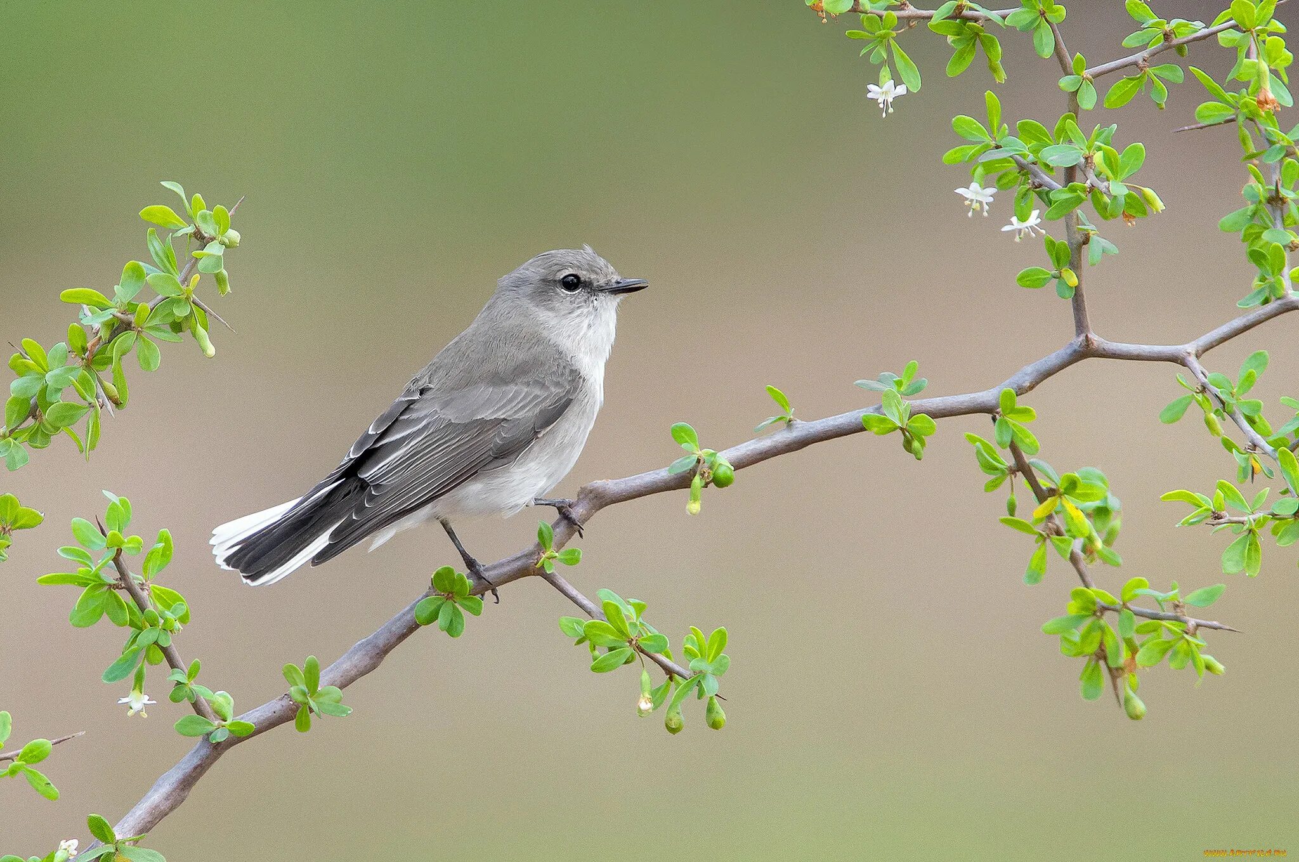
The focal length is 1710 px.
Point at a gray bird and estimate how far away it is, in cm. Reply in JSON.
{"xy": [462, 425], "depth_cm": 43.4}
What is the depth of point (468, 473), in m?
0.423
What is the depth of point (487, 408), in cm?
43.9
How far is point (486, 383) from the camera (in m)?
0.448
